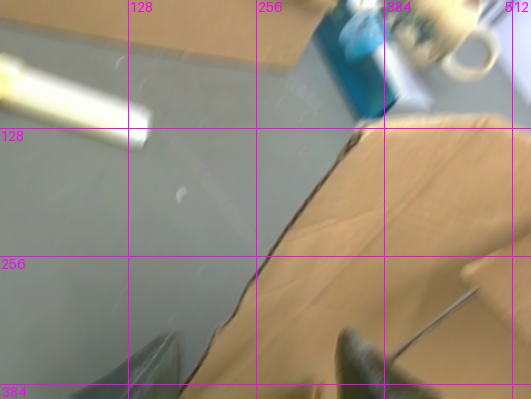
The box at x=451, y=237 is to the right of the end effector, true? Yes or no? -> Yes.
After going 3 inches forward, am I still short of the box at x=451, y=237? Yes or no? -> No.
